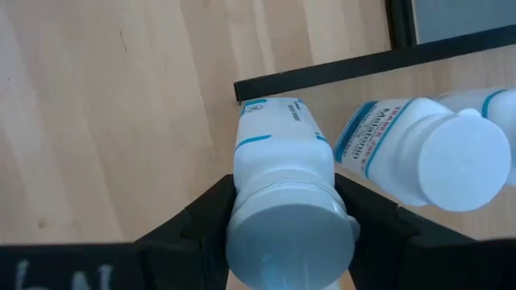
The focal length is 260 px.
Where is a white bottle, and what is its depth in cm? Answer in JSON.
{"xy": [429, 151], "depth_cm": 10.4}
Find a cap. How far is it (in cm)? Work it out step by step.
Position in the image: (291, 244)
Opposite edges: (228, 234), (353, 236)
Span in pixels = sqrt((353 - 228)**2 + (236 - 234)**2) = 125 px
Actual span ~ 3.6 cm
Distance from the camera = focal length * actual span / span in pixels = 260 * 3.6 / 125 = 7.5 cm
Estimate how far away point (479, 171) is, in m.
0.104
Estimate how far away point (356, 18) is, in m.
0.315
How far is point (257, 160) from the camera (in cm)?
8.7
